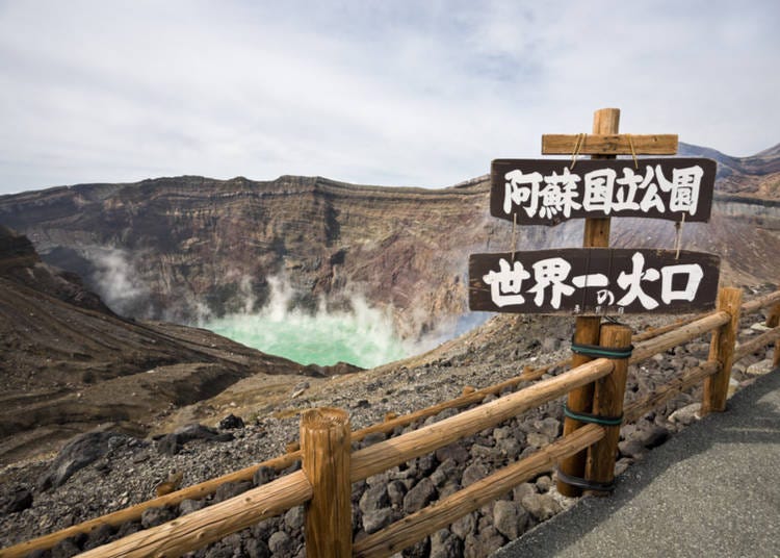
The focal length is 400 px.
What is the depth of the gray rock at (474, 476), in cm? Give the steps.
Edges: (461, 483), (488, 469)
True size ≈ 25.8 cm
Apparent size = √((488 - 461)² + (483 - 469)²) = 30 px
Distance = focal length × true size / apparent size = 400 × 25.8 / 30 = 344.0 cm
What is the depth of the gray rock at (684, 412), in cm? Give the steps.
Edges: (668, 421), (701, 406)
True size ≈ 36.8 cm
Apparent size = √((701 - 668)² + (421 - 406)²) = 36 px
Distance = focal length × true size / apparent size = 400 × 36.8 / 36 = 408.9 cm
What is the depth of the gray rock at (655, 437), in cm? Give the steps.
Edges: (640, 437), (669, 437)
True size ≈ 26.6 cm
Apparent size = 669 - 640 = 29 px
Distance = focal length × true size / apparent size = 400 × 26.6 / 29 = 366.9 cm
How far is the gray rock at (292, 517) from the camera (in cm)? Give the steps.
Edges: (294, 506), (294, 529)
True size ≈ 17.8 cm
Apparent size = 529 - 506 = 23 px
Distance = focal length × true size / apparent size = 400 × 17.8 / 23 = 309.6 cm
